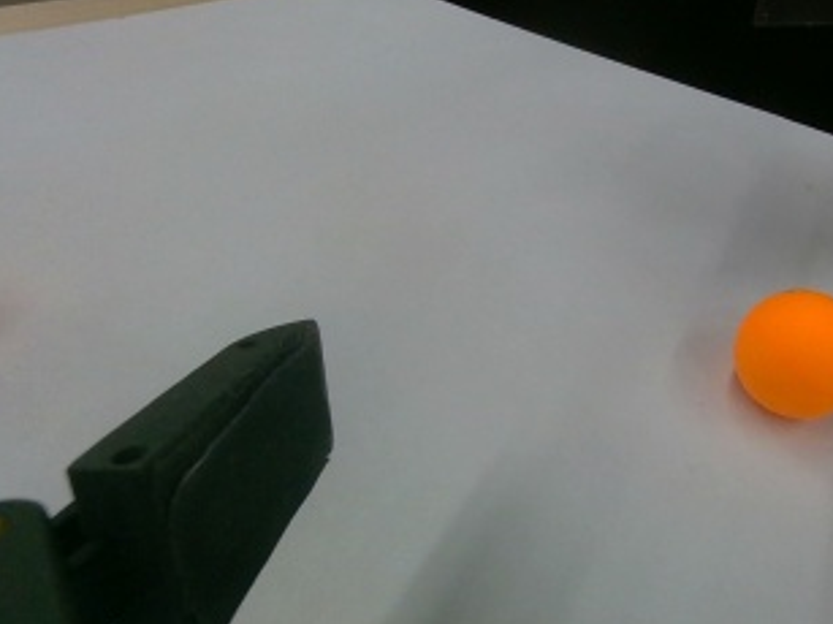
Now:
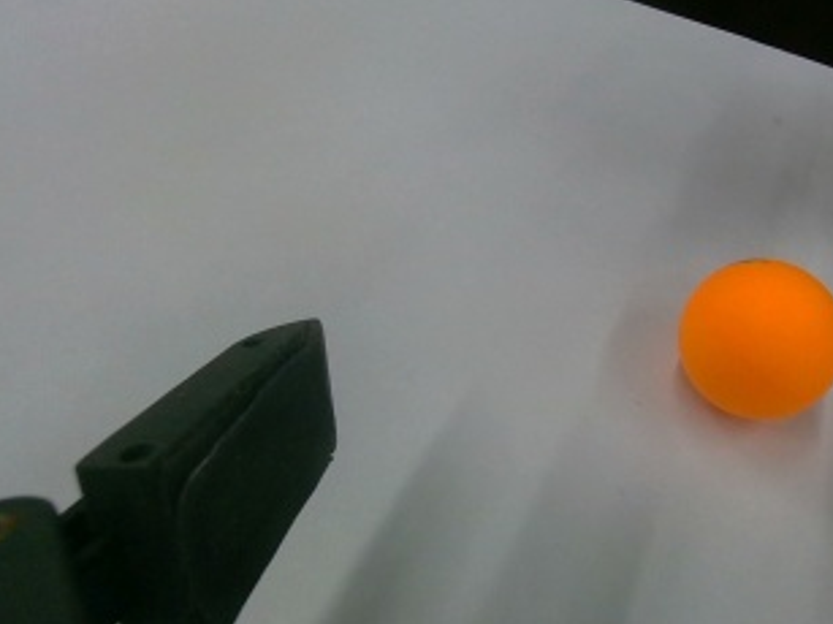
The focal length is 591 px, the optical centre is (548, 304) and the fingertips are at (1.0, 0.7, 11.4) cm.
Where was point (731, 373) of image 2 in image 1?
[778, 376]
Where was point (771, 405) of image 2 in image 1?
[811, 406]
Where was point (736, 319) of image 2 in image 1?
[782, 333]
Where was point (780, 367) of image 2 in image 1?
[818, 371]
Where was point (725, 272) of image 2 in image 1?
[772, 299]
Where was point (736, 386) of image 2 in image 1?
[783, 387]
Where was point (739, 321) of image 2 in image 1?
[785, 335]
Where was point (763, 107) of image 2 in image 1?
[796, 175]
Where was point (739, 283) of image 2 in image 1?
[783, 306]
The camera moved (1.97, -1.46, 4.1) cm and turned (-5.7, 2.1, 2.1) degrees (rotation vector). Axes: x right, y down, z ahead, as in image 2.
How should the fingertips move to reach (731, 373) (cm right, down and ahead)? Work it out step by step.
In image 1: (778, 376)
Lens distortion: small
Corrected for the turn = (778, 376) rotated by (5.7, -2.1, -2.1) degrees = (753, 308)
Parallax in y = 308 - 373 = -65 px
Pixels from centre = 308 - 304 = 4 px
Depth = (focal length · move down - pixels from centre · move ahead) / parallax = (591 · (-1.46) - 4 · 4.1) / (-65) = (-862.86 - 16.4) / (-65) = -879.26 / (-65) = 13.5 cm
Right of the camera = (x - centre x) · depth / focal length = (731 - 548) · 13.5 / 591 = 4.2 cm
Down from the camera = (y - centre y) · depth / focal length = (373 - 304) · 13.5 / 591 = 1.6 cm
Offset = (right, down, depth) - fingertips = (4.2, 1.6, 13.5) - (1.0, 0.7, 11.4) = (3.2, 0.9, 2.1) cm
Between the fingers? no
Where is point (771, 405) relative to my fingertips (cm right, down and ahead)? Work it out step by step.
In image 1: (811, 406)
Lens distortion: small
Corrected for the turn = (811, 406) rotated by (5.7, -2.1, -2.1) degrees = (785, 336)
Parallax in y = 336 - 405 = -69 px
Pixels from centre = 336 - 304 = 32 px
Depth = (focal length · move down - pixels from centre · move ahead) / parallax = (591 · (-1.46) - 32 · 4.1) / (-69) = (-862.86 - 131.2) / (-69) = -994.06 / (-69) = 14.4 cm
Right of the camera = (x - centre x) · depth / focal length = (771 - 548) · 14.4 / 591 = 5.4 cm
Down from the camera = (y - centre y) · depth / focal length = (405 - 304) · 14.4 / 591 = 2.5 cm
Offset = (right, down, depth) - fingertips = (5.4, 2.5, 14.4) - (1.0, 0.7, 11.4) = (4.4, 1.8, 3.0) cm
Between the fingers? no
